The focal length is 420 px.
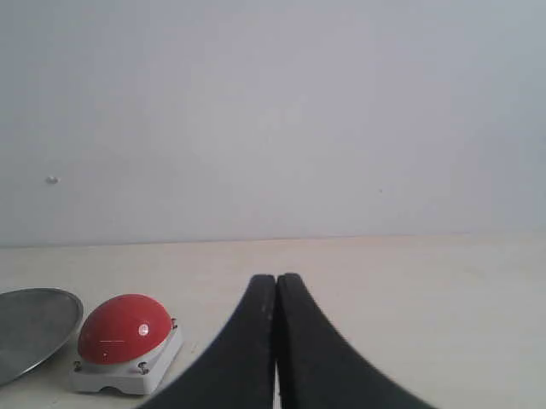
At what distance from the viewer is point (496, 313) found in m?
0.481

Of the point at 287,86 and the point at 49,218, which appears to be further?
the point at 49,218

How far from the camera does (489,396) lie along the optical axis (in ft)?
1.215

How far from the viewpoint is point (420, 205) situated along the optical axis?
68.0 cm

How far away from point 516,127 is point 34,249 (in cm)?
80.6

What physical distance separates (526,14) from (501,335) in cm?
42.4

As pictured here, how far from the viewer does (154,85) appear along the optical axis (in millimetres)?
638

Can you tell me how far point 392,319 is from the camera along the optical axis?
19.06 inches

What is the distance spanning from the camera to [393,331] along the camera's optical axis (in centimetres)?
46.3

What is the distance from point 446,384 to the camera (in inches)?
15.24

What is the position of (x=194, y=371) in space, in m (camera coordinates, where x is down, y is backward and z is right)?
(0.031, -0.071, -0.013)

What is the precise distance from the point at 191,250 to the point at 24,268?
261 mm

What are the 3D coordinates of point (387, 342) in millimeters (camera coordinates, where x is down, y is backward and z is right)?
(163, -446, 122)

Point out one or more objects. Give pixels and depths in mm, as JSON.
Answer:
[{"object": "button", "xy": [125, 328], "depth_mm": 402}]

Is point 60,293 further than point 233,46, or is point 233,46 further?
point 233,46

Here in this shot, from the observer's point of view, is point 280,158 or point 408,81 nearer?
point 408,81

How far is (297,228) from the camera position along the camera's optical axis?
708 mm

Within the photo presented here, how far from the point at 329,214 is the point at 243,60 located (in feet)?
0.915
